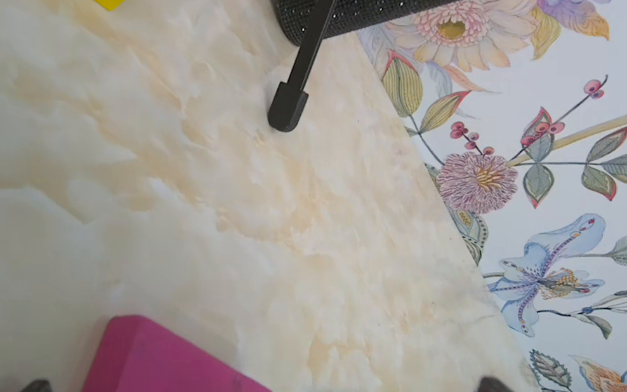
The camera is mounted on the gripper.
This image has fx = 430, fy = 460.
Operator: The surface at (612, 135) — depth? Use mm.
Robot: Approx. 440 mm.
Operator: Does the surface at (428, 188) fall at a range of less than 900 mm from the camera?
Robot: Yes.
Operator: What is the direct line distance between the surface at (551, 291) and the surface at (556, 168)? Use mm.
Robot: Approx. 202 mm.
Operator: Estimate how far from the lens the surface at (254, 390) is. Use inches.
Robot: Approx. 5 in.
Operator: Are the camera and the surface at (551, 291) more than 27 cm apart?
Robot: Yes.
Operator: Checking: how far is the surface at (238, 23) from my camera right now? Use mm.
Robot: Approx. 206 mm.
